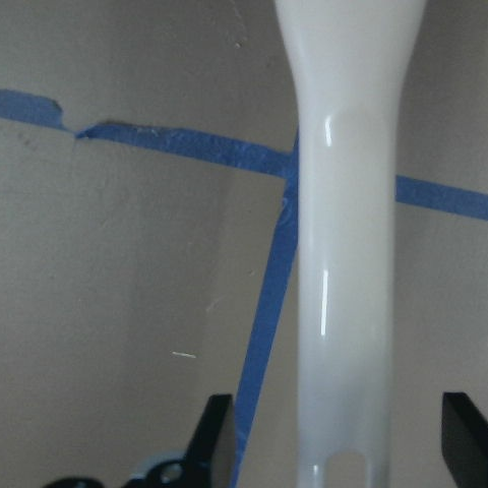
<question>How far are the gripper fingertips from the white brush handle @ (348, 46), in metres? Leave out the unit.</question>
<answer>0.117</answer>
